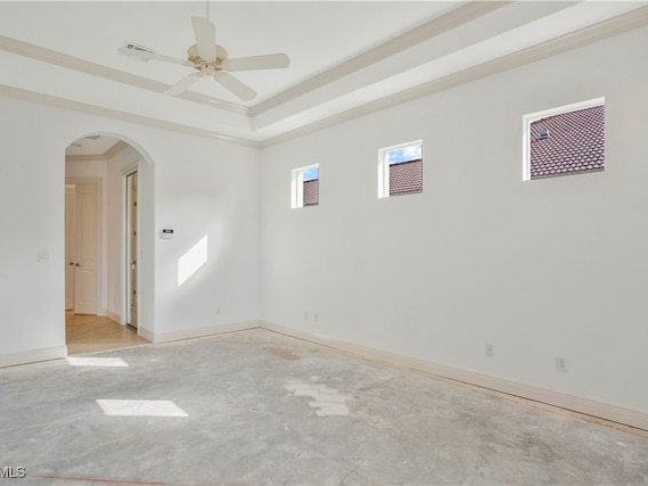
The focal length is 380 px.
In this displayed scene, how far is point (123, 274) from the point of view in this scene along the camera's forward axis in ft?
20.3

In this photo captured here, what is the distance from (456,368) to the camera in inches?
149

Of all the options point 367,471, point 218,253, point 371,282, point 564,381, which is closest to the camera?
point 367,471

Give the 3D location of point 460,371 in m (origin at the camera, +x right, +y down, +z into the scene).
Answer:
(1.30, 1.23, 3.74)

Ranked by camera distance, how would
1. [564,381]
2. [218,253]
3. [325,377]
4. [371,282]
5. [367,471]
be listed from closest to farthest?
[367,471], [564,381], [325,377], [371,282], [218,253]

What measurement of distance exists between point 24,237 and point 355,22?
13.3ft

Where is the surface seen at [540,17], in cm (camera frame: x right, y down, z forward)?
(155, -162, 283)

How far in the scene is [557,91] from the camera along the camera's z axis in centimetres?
319

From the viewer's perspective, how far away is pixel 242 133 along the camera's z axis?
5.65 m

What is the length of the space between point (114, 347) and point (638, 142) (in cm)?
569

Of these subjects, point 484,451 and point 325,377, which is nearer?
point 484,451

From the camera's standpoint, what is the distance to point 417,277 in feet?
13.5

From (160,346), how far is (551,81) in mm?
5075

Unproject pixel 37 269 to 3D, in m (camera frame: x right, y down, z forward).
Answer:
(-3.18, 0.29, 4.16)

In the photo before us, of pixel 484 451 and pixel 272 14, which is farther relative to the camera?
pixel 272 14

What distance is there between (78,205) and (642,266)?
8148 millimetres

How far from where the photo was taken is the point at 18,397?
3.17 meters

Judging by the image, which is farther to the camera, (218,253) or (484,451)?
(218,253)

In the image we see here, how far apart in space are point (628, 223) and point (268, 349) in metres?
3.79

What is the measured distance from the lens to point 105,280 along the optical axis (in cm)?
689

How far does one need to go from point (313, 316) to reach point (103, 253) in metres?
4.25

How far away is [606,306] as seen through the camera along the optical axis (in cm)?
295

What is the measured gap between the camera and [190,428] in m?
2.70
